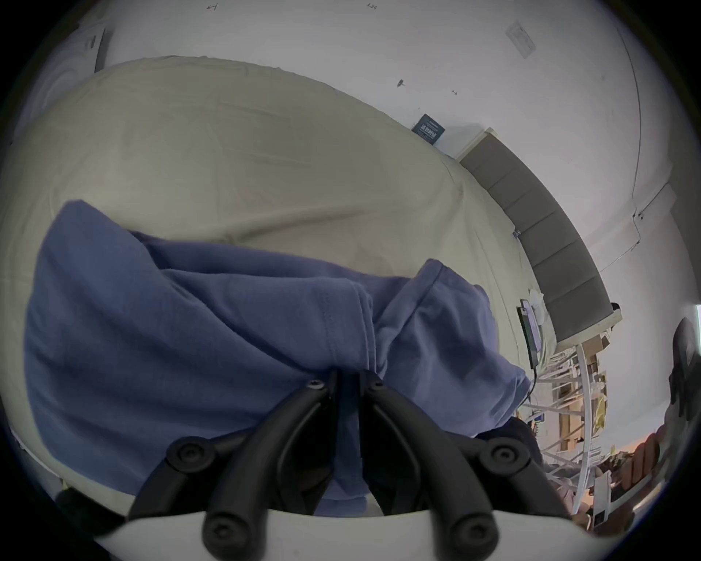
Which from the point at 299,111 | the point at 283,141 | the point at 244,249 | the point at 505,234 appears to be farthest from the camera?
the point at 505,234

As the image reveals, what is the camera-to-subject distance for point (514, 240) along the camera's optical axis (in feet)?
2.185

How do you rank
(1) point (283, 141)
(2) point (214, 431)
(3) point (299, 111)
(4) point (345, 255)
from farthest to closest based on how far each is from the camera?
(3) point (299, 111), (1) point (283, 141), (4) point (345, 255), (2) point (214, 431)

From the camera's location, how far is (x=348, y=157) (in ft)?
0.882

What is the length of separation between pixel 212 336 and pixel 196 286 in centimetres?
3.1

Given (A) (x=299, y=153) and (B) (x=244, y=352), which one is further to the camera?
(A) (x=299, y=153)

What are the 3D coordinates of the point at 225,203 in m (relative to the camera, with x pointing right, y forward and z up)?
(-0.096, 0.133, 0.059)

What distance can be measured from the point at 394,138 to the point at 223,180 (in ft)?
1.724

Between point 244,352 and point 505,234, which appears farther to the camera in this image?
point 505,234

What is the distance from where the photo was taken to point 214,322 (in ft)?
0.306

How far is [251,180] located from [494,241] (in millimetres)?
625

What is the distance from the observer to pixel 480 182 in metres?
0.902

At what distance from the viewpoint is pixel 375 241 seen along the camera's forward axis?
0.683ft

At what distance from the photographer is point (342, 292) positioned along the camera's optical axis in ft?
0.378

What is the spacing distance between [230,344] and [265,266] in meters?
0.056

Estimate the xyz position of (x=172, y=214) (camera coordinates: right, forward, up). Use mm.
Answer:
(-125, 106, 47)

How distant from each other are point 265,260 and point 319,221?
0.226ft

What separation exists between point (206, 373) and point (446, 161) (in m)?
1.000

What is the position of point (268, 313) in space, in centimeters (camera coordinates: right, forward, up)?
(-4.4, 10.4, -1.7)

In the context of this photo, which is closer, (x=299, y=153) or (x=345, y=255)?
(x=345, y=255)

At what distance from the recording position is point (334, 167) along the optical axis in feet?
0.770

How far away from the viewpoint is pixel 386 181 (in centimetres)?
29.2

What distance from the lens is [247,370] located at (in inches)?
3.70
